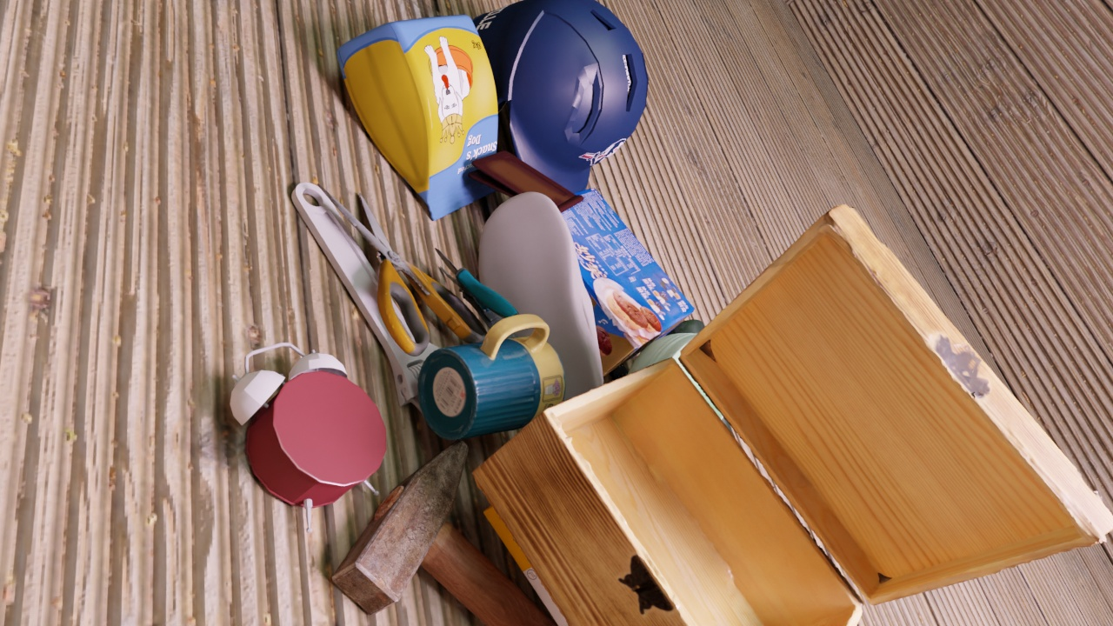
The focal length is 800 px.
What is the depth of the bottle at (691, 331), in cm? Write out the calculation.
Edges: (699, 319), (733, 436)
Actual span across the line of sight: about 15.8 cm
Apparent span = sqrt((733 - 699)^2 + (436 - 319)^2) = 122 px
Distance from the camera = focal length * actual span / apparent span = 800 * 15.8 / 122 = 103.6 cm
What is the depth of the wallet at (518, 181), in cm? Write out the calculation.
Edges: (477, 159), (574, 205)
Actual span across the line of sight: about 12.5 cm
Apparent span = sqrt((574 - 477)^2 + (205 - 159)^2) = 107 px
Distance from the camera = focal length * actual span / apparent span = 800 * 12.5 / 107 = 93.5 cm
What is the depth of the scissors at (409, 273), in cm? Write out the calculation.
Edges: (327, 193), (471, 343)
Actual span across the line of sight: about 19.8 cm
Apparent span = sqrt((471 - 327)^2 + (343 - 193)^2) = 208 px
Distance from the camera = focal length * actual span / apparent span = 800 * 19.8 / 208 = 76.2 cm
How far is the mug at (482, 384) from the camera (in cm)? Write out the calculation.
Edges: (422, 415), (556, 352)
Actual span across the line of sight: about 12.8 cm
Apparent span = sqrt((556 - 422)^2 + (415 - 352)^2) = 148 px
Distance from the camera = focal length * actual span / apparent span = 800 * 12.8 / 148 = 69.2 cm
